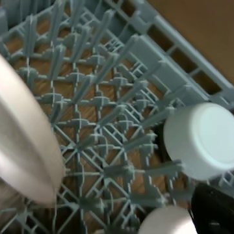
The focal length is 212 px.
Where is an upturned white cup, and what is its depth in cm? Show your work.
Position in the image: (205, 139)
Edges: (190, 105), (219, 174)
Span in the image = sqrt((219 - 190)^2 + (174 - 105)^2) = 75 px
Real span ≈ 10.2 cm
Distance = focal length * real span / span in the image = 212 * 10.2 / 75 = 28.8 cm
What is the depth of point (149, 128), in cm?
35.7
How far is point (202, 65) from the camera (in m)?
0.331
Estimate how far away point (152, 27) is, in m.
0.348
